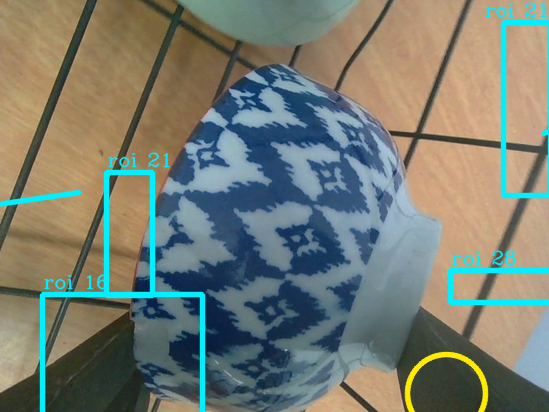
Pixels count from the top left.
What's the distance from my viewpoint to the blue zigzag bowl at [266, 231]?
3 in or so.
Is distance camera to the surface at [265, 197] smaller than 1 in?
no
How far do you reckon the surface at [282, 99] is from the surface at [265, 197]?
I get 1 in.
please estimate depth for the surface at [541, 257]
It's 17 in away.
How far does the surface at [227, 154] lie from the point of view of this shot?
Close to 3 in.
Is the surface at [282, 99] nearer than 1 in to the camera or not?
no
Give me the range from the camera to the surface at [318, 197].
It's 3 in away.
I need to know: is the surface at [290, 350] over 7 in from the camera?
no
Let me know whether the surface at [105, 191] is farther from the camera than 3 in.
yes
